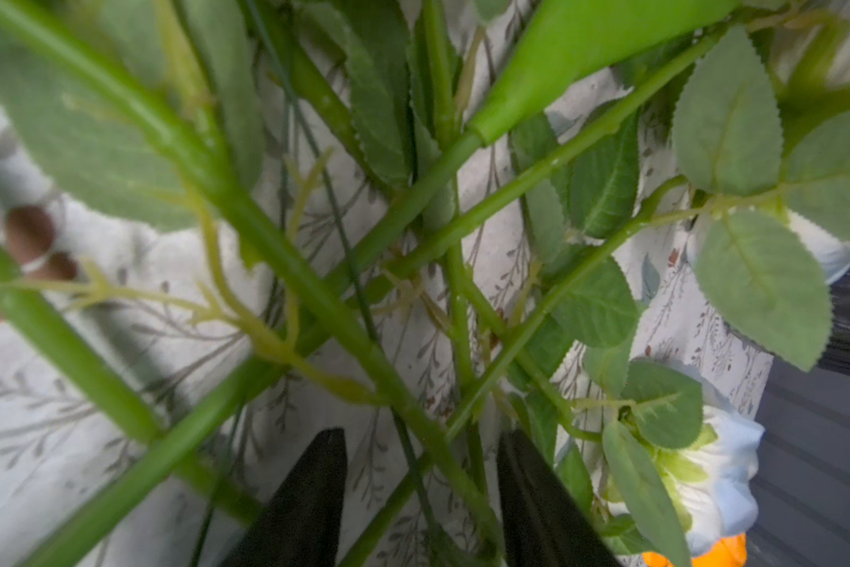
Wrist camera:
Q1. Determine, in the wrist camera frame, whether the TCP must shift up or down to point straight at the big leaf @ (758, 273).
1: up
2: down
A1. 1

Q2. How far forward along the tool axis does the big leaf @ (758, 273) sit relative to the gripper's fingertips?
1: 6.9 centimetres
2: 4.3 centimetres
A2. 2

Q3. Which side would I find the big leaf @ (758, 273) on relative to my fingers, left or right?
1: left
2: right
A3. 2

